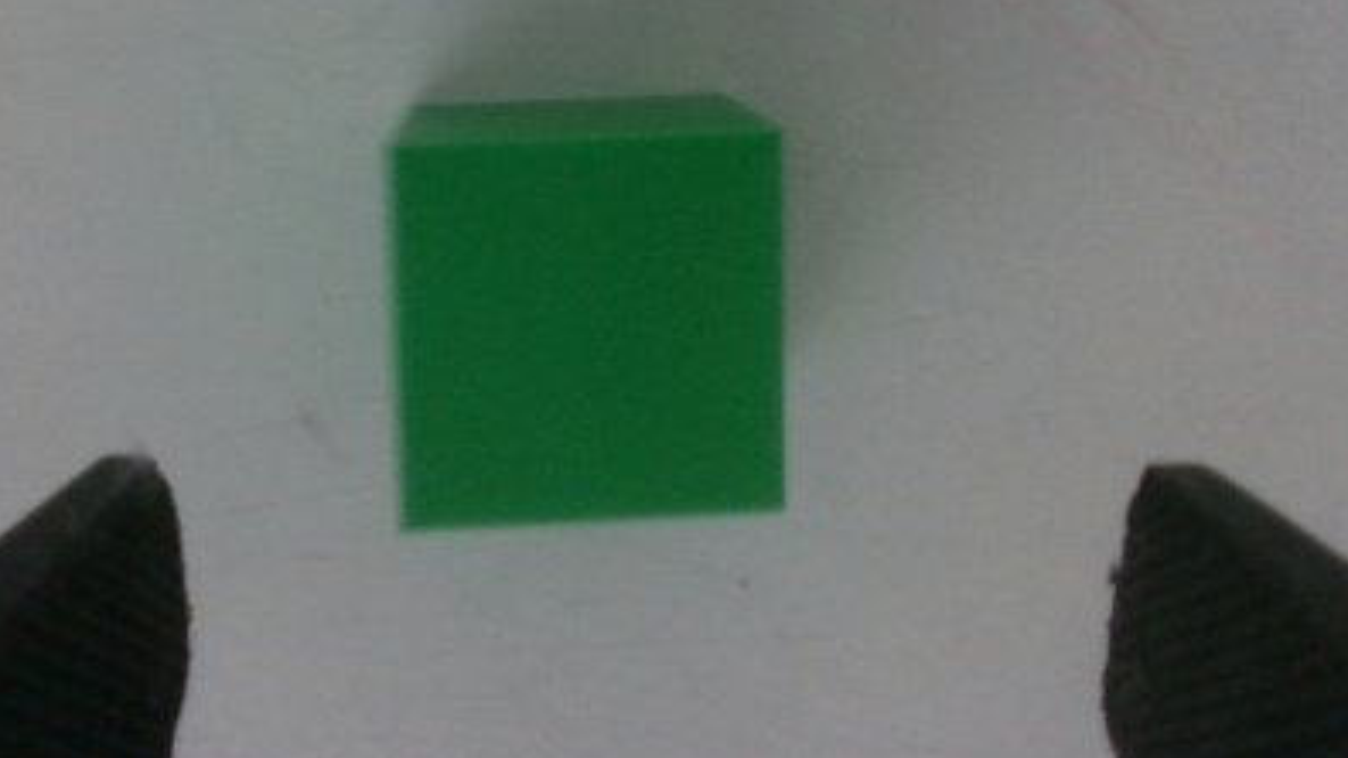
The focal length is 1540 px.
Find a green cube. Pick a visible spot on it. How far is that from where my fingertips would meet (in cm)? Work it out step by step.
Where the fingertips would meet: pixel (635, 584), depth ≈ 11.9 cm
Green cube: pixel (588, 312), depth ≈ 19.9 cm
Ahead = object depth - fingertip depth = 19.9 - 11.9 = 8.0 cm
Right of the fingertips ≈ -0.1 cm
Down from the fingertips ≈ -1.3 cm
Straight-line distance = sqrt(ahead^2 + right^2 + down^2) = sqrt(8.0^2 + (-0.1)^2 + (-1.3)^2) = 8.1 cm
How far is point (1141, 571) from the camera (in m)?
0.112
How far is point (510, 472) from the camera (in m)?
0.201
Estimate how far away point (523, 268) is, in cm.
19.8
